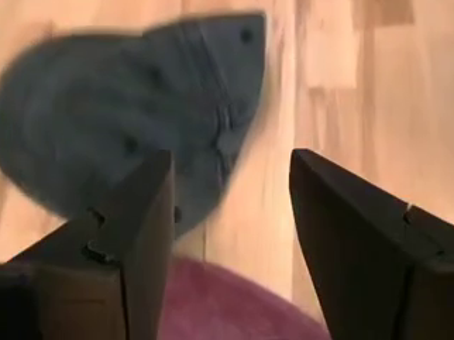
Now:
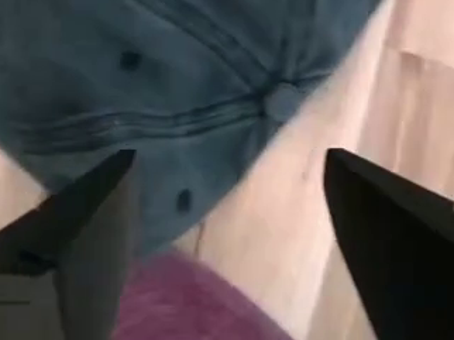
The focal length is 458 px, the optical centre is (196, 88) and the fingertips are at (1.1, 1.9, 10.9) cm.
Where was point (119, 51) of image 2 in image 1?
[122, 138]
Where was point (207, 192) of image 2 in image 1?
[197, 208]
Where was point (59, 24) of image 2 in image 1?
[82, 132]
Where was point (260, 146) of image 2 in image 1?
[224, 173]
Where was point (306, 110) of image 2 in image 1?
[254, 144]
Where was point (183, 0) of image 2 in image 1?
[148, 101]
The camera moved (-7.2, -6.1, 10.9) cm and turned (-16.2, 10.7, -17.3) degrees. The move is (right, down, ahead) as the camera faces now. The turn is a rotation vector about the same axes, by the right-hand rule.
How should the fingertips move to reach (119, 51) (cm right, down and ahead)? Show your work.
Match in image 1: (122, 138)
Lens distortion: small
With the camera's turn undone = (122, 138) rotated by (16.2, -10.7, 17.3) degrees = (37, -31)
Parallax in x = 37 - 119 = -82 px
Pixels from centre = 37 - 196 = -159 px
Depth = (focal length * move right - pixels from centre * move ahead) / parallax = (458 * (-7.2) - (-159) * 10.9) / (-82) = (-3297.6 - (-1733.1)) / (-82) = -1564.5 / (-82) = 19.1 cm
Right of the camera = (x - centre x) * depth / focal length = (119 - 196) * 19.1 / 458 = -3.2 cm
Down from the camera = (y - centre y) * depth / focal length = (51 - 88) * 19.1 / 458 = -1.5 cm
Offset = (right, down, depth) - fingertips = (-3.2, -1.5, 19.1) - (1.1, 1.9, 10.9) = (-4.3, -3.4, 8.2) cm
Between the fingers? no
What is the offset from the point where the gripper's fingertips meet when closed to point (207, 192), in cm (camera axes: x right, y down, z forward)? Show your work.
Match in image 1: (197, 208)
Lens distortion: small
With the camera's turn undone = (197, 208) rotated by (16.2, -10.7, 17.3) degrees = (96, 61)
Parallax in y = 61 - 192 = -131 px
Pixels from centre = 61 - 88 = -27 px
Depth = (focal length * move down - pixels from centre * move ahead) / parallax = (458 * (-6.1) - (-27) * 10.9) / (-131) = (-2793.8 - (-294.3)) / (-131) = -2499.5 / (-131) = 19.1 cm
Right of the camera = (x - centre x) * depth / focal length = (207 - 196) * 19.1 / 458 = 0.5 cm
Down from the camera = (y - centre y) * depth / focal length = (192 - 88) * 19.1 / 458 = 4.3 cm
Offset = (right, down, depth) - fingertips = (0.5, 4.3, 19.1) - (1.1, 1.9, 10.9) = (-0.6, 2.4, 8.2) cm
Between the fingers? no
